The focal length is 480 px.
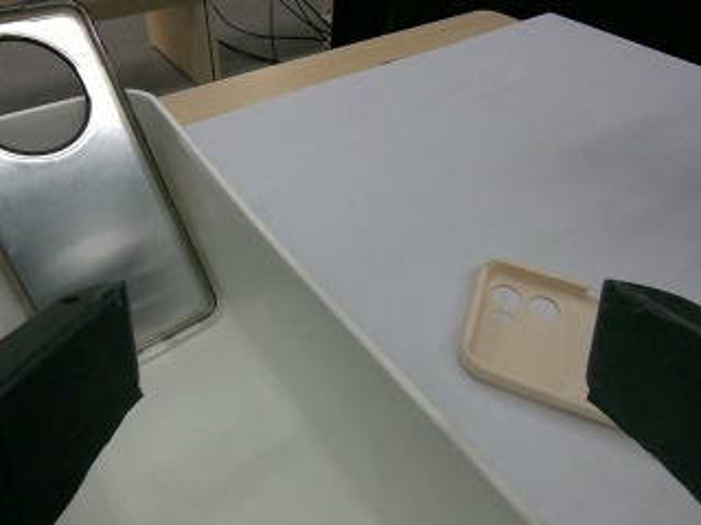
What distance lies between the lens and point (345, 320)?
0.144 m

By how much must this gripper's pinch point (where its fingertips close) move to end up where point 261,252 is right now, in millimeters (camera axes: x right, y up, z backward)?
(-36, 11, -60)

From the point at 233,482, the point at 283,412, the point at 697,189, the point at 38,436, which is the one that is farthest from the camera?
the point at 697,189

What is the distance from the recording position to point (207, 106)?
0.451 m

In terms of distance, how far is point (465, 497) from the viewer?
0.129 metres

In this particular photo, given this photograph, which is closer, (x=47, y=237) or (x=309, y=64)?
(x=47, y=237)

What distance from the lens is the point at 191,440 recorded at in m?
0.205

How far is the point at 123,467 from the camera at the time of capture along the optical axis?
0.194m

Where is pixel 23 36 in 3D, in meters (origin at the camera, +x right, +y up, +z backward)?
(-0.147, 0.102, -0.204)

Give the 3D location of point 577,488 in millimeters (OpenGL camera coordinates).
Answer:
(96, -96, -206)

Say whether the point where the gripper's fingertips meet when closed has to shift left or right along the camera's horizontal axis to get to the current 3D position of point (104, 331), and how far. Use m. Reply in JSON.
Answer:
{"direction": "left", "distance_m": 0.044}

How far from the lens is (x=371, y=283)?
0.279 meters

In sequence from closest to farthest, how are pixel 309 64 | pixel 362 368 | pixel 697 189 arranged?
pixel 362 368, pixel 697 189, pixel 309 64

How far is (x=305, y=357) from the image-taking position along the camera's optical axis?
7.22 inches

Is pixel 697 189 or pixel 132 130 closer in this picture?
pixel 132 130

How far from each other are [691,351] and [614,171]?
0.356 meters

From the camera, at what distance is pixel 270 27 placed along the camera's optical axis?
2066 millimetres

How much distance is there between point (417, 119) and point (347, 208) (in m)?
0.141

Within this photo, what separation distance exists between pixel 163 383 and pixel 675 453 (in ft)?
0.672

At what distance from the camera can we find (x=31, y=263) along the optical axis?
0.682 feet

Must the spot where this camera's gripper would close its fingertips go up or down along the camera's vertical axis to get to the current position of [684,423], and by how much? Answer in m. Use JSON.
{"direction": "down", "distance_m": 0.017}

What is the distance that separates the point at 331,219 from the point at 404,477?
190mm

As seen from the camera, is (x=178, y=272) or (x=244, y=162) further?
(x=244, y=162)

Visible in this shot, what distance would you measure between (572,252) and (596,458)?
13.8 cm

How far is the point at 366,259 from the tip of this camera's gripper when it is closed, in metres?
0.179

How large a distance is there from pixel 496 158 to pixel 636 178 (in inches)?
4.22

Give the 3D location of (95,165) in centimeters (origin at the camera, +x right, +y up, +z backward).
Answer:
(-12.3, 4.7, -22.1)
